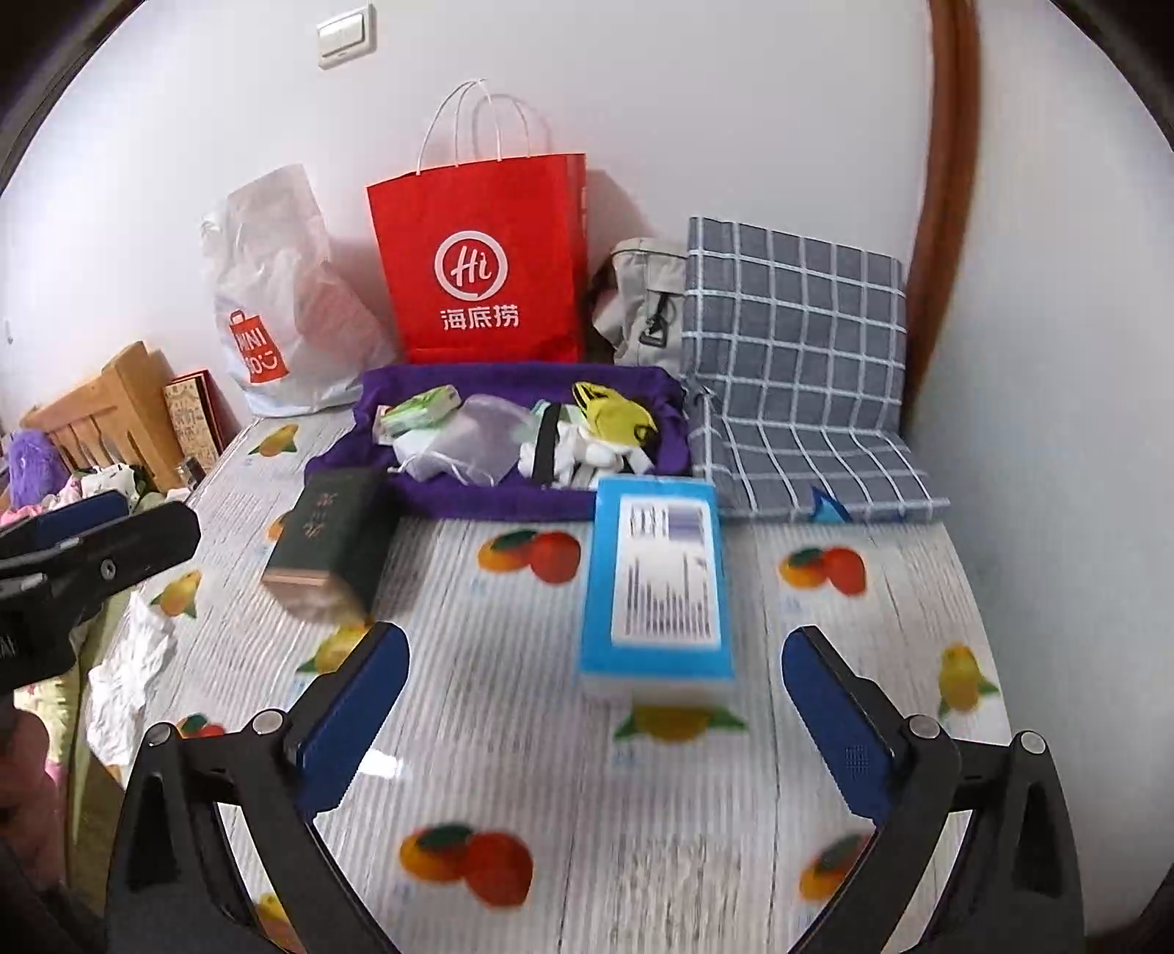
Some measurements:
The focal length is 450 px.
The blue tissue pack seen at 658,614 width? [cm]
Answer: Maybe 8.6 cm.
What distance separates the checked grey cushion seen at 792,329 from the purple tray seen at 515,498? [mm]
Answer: 324 mm
